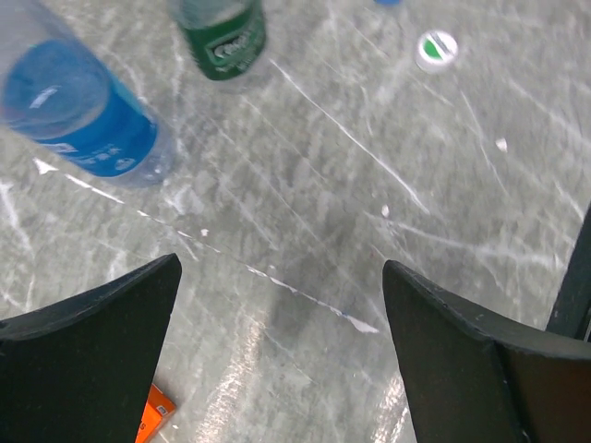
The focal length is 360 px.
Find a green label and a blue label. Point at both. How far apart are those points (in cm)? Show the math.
Green label: pixel (224, 48), depth: about 24.6 cm
Blue label: pixel (112, 145), depth: about 22.4 cm
Difference across the image: about 9.7 cm
Depth difference = 24.6 - 22.4 = 2.2 cm
Straight-line distance = sqrt(difference across the image^2 + depth difference^2) = sqrt(9.7^2 + 2.2^2) = 9.9 cm
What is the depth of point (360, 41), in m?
0.313
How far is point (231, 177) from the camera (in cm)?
29.5
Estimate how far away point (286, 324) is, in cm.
26.5
